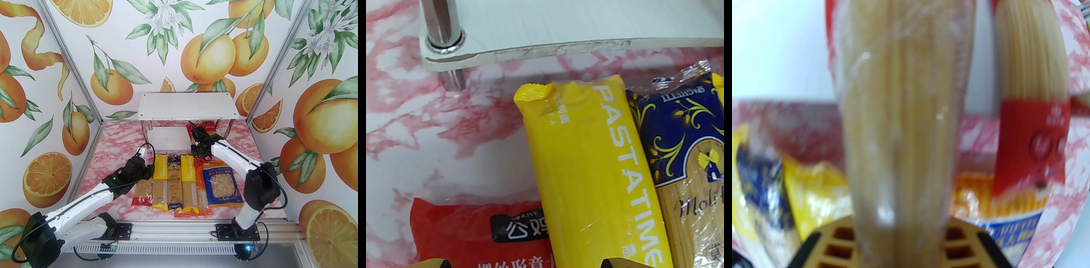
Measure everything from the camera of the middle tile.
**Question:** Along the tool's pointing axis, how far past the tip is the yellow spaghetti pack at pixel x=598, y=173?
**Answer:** 7.9 centimetres.

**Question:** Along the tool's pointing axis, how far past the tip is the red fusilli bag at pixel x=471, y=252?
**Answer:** 5.8 centimetres.

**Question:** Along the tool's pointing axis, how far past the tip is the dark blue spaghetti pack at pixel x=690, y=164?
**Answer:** 7.5 centimetres.

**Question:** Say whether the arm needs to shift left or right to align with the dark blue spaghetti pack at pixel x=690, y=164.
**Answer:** Right.

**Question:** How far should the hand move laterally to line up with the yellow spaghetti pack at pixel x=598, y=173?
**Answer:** Right: 5.3 centimetres.

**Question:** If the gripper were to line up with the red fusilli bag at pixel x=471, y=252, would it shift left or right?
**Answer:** Left.

